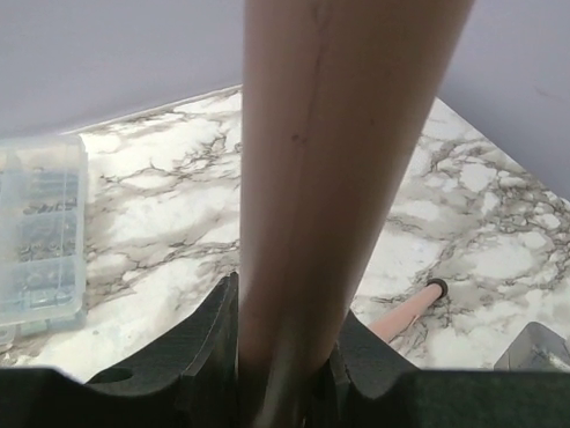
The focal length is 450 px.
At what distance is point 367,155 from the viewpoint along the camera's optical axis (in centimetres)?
4.9

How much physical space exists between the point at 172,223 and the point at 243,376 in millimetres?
376

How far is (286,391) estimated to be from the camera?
0.092 m

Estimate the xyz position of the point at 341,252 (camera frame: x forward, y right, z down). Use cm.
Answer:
(6.1, 0.8, 0.5)

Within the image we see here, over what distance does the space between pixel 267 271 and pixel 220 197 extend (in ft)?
1.400

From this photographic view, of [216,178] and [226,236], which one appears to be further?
[216,178]

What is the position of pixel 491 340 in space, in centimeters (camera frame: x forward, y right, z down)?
(40.5, 19.1, 11.7)

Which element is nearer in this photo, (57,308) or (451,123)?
(57,308)

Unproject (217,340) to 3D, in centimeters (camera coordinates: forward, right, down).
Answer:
(9.2, -1.4, 2.6)

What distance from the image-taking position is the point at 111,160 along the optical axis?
508 millimetres

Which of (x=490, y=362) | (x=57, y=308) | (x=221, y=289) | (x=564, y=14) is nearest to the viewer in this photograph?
(x=221, y=289)

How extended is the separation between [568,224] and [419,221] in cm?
18.4

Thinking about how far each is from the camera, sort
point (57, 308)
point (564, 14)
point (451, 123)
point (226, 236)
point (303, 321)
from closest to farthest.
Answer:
point (303, 321), point (57, 308), point (226, 236), point (564, 14), point (451, 123)

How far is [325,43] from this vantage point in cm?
4.1

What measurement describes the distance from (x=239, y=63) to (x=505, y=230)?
39.2 cm

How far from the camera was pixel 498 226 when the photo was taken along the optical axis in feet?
1.638

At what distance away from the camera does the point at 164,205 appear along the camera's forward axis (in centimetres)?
47.3

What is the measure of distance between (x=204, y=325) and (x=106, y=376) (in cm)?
3.1

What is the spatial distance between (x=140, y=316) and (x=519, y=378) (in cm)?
39.2

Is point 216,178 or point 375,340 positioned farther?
point 216,178

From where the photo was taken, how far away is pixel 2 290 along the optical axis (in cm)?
35.4

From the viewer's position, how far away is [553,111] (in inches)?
21.45

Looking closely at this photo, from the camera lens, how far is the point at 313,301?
0.229 feet
